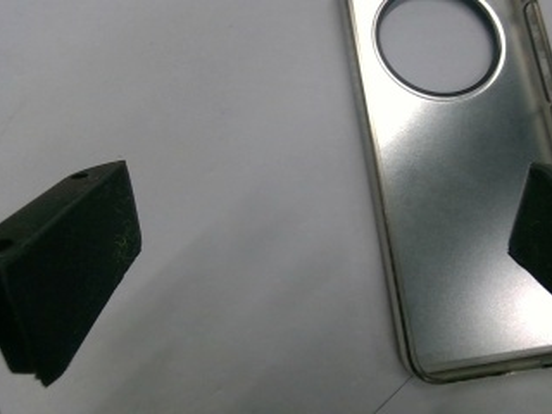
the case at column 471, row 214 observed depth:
13.7 centimetres
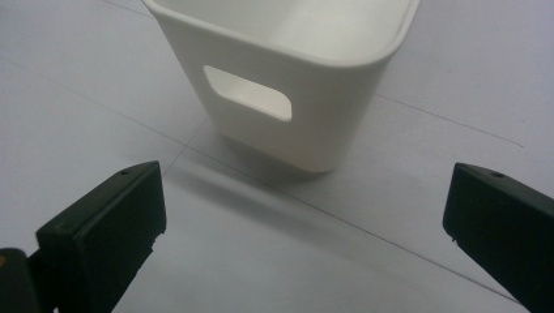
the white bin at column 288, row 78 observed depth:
9.5 centimetres
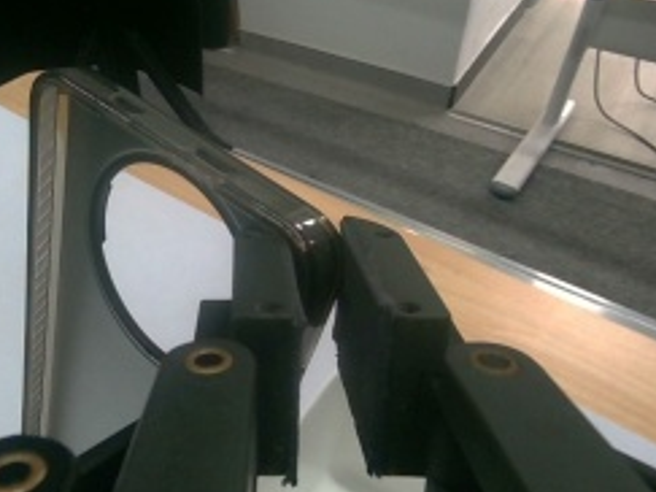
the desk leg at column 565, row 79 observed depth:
162.0 centimetres
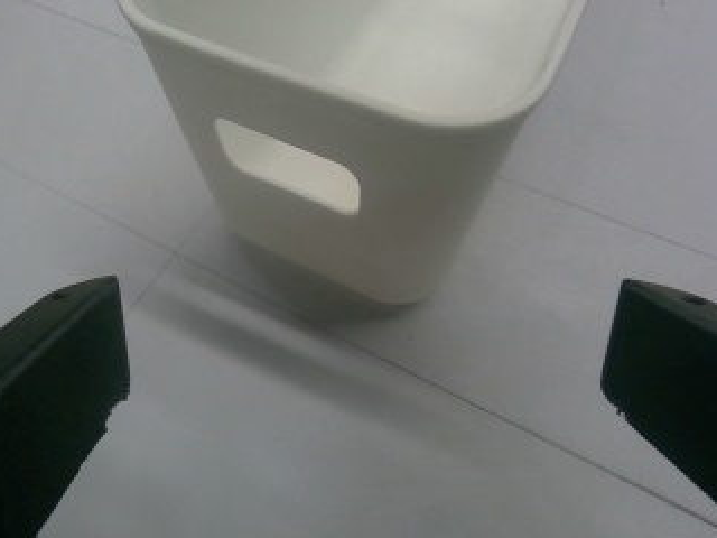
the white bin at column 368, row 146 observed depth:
9.8 centimetres
